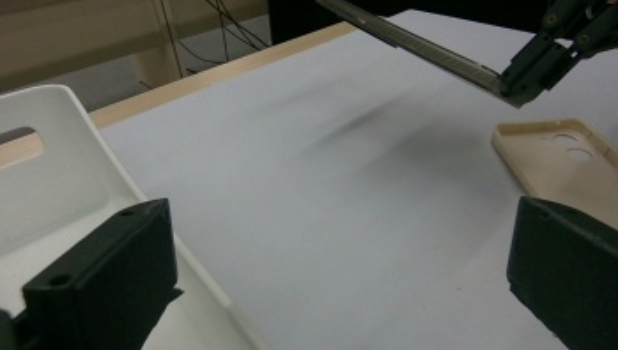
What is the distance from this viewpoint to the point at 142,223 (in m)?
0.080

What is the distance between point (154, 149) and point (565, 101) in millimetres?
410

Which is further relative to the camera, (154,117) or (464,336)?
(154,117)

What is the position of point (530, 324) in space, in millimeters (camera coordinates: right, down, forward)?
(119, 81, 202)

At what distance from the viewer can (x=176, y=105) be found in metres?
0.430

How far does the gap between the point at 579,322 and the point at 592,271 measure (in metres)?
0.011

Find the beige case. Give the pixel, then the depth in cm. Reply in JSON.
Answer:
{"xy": [590, 188], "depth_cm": 28.5}

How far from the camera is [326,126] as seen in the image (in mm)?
378

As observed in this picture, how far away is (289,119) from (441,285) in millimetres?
229

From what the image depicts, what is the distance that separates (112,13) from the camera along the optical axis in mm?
1482

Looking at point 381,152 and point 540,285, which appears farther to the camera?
point 381,152

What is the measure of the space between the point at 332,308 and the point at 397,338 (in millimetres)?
39

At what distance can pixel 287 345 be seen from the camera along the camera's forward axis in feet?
0.655

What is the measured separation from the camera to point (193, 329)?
0.686 feet

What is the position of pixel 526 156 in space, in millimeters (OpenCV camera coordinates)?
(183, -16, 321)

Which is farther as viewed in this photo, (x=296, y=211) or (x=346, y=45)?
(x=346, y=45)

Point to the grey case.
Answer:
(406,36)

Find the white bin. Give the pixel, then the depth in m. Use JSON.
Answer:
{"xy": [34, 179], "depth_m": 0.261}

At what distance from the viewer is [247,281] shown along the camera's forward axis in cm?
23.4

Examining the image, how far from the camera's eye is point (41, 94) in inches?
9.66
